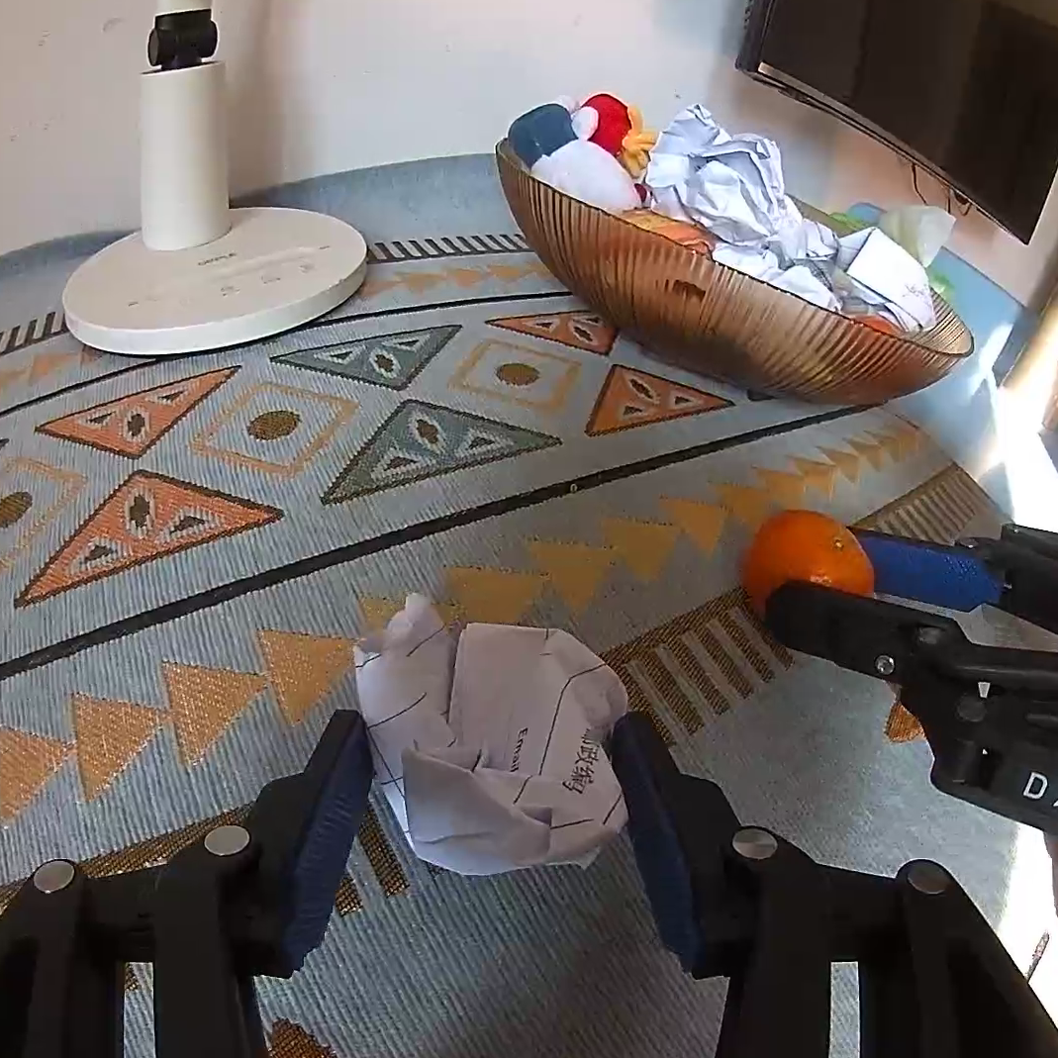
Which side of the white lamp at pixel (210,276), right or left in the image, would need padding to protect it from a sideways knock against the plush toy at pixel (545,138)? Right.
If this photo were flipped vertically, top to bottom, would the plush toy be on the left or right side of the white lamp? Right.
